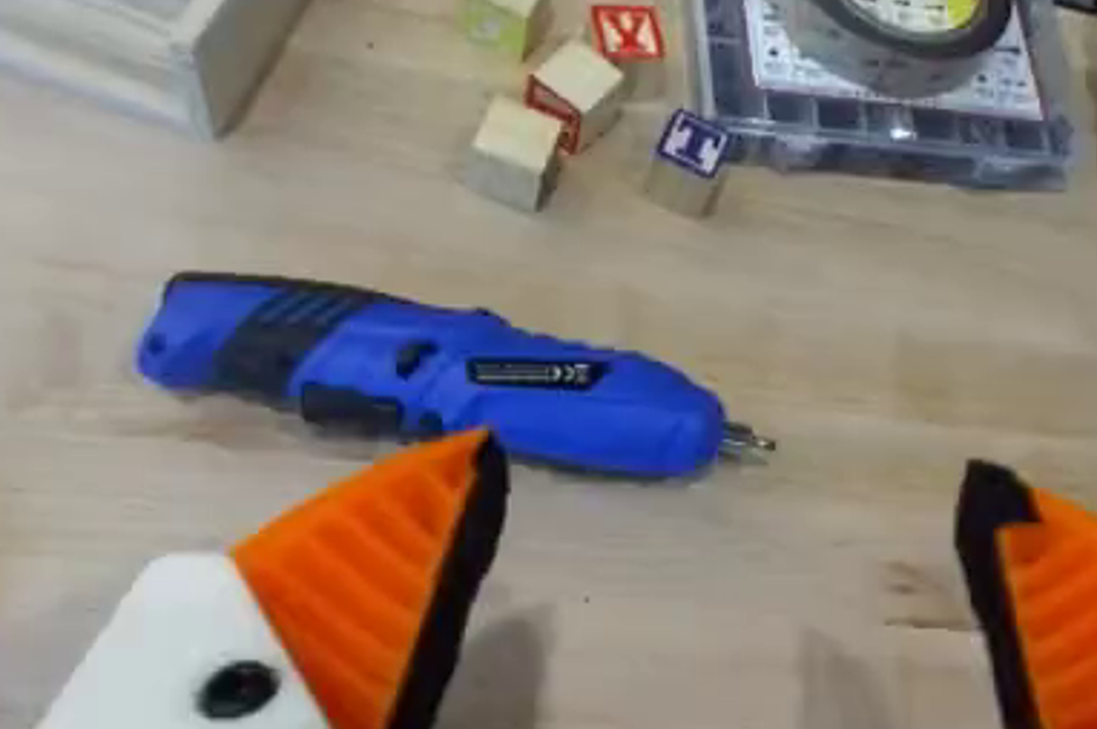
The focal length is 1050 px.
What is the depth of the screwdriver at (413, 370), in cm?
37.9
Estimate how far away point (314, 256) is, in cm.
41.3
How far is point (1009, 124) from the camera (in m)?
0.495
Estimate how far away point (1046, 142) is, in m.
0.499
